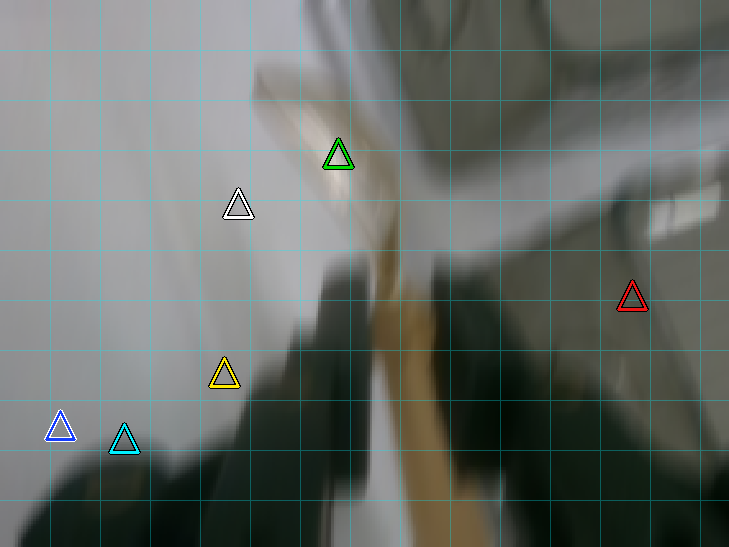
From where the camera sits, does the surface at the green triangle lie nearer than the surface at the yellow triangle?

yes

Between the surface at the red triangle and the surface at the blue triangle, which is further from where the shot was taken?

That's the surface at the blue triangle.

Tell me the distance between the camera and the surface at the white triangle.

About 16.6 cm from the camera.

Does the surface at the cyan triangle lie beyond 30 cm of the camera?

no

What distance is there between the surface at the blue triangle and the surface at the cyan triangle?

Approximately 1.8 cm.

